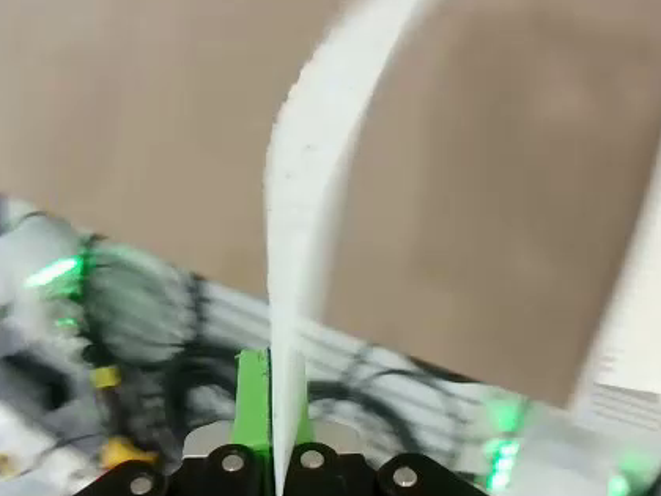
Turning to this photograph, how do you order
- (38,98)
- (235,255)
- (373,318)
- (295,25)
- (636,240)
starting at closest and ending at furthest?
1. (636,240)
2. (295,25)
3. (373,318)
4. (235,255)
5. (38,98)

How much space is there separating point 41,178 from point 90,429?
1.659 feet

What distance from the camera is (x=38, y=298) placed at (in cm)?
76.6

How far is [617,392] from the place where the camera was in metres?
0.402

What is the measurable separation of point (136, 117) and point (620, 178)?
1.459 ft

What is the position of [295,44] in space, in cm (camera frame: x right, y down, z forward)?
(-2.9, -16.8, 45.2)

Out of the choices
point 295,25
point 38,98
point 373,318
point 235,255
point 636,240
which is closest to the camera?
point 636,240

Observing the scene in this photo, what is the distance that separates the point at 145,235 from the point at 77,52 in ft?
0.700

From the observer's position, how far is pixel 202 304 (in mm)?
756

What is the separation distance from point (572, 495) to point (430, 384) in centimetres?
21.6

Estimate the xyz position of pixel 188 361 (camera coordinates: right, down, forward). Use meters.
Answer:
(-0.201, 0.160, 0.779)

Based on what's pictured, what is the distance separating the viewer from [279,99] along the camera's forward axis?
0.474m

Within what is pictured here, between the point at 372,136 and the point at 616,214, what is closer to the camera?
the point at 616,214

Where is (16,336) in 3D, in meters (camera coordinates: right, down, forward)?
(-0.576, 0.161, 0.931)

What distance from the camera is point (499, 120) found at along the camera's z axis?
1.330ft

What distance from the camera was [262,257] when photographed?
0.528 metres

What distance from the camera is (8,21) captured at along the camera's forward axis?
58.1cm

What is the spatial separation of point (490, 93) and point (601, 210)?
0.120 m

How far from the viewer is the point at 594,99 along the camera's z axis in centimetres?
37.2

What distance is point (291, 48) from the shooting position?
454 millimetres

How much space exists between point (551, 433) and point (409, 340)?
22.2cm

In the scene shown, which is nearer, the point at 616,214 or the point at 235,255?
the point at 616,214

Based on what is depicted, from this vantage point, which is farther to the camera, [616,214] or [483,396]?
[483,396]
